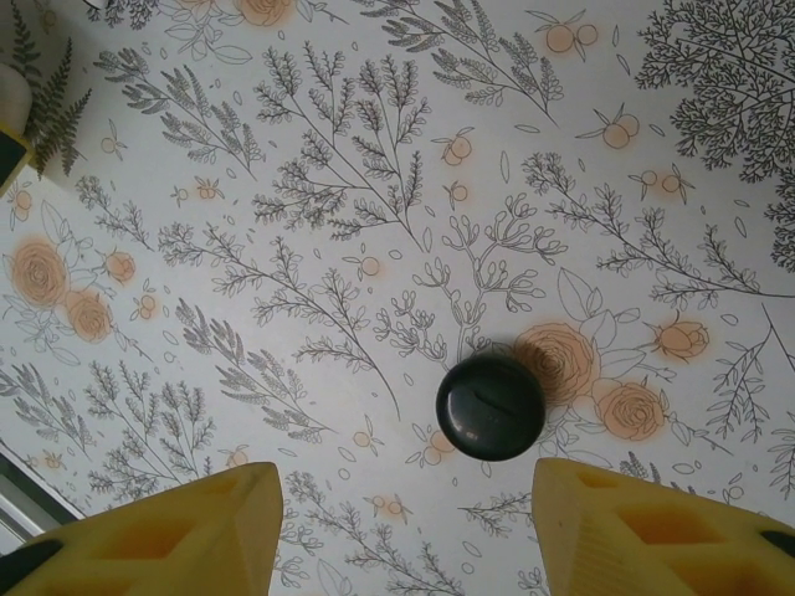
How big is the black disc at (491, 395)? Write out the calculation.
Real span ≈ 4.9 cm
Edges: (491, 353), (491, 461)
Span in the image = 461 − 353 = 108 px
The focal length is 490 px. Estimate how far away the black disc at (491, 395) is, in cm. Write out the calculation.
Distance from the camera = focal length × real span ÷ span in the image = 490 × 4.9 ÷ 108 = 22.2 cm
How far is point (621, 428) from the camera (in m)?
0.221
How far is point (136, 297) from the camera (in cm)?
26.9
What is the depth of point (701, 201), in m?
0.202
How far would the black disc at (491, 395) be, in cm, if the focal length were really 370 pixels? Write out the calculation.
Distance from the camera = focal length × real span ÷ span in the image = 370 × 4.9 ÷ 108 = 16.8 cm
